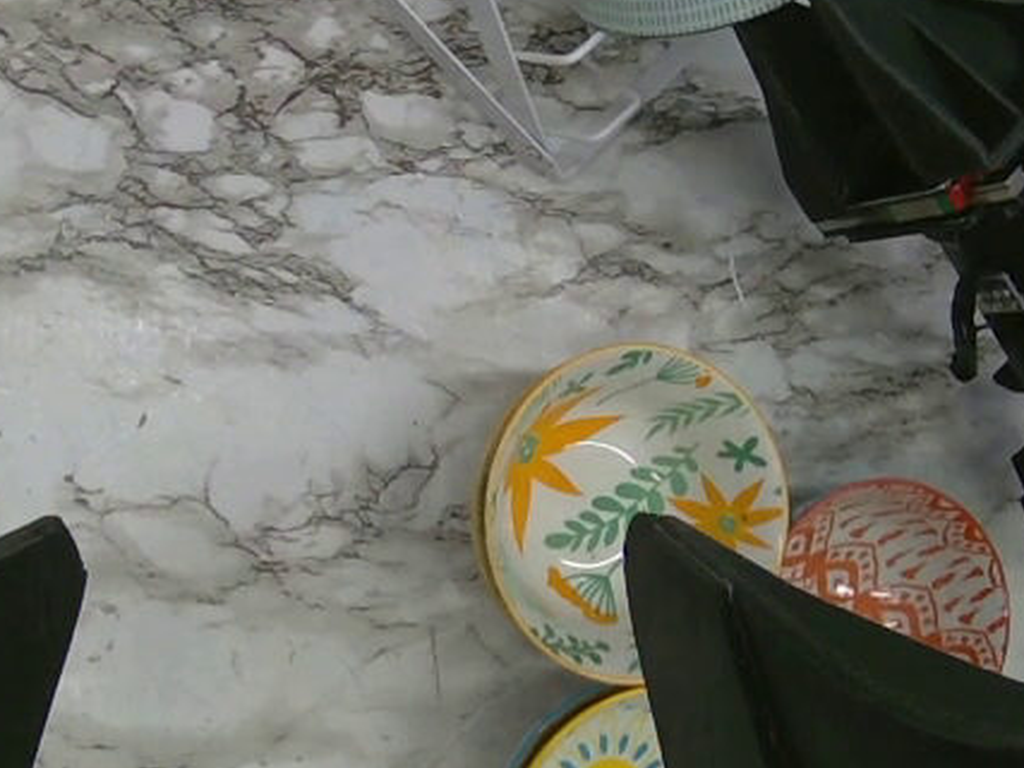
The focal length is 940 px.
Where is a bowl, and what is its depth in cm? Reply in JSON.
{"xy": [893, 550], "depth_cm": 41.3}
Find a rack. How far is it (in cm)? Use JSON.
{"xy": [497, 82], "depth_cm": 39.7}
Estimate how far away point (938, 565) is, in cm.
40.3
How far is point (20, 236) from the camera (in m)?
0.361
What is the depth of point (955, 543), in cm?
39.0
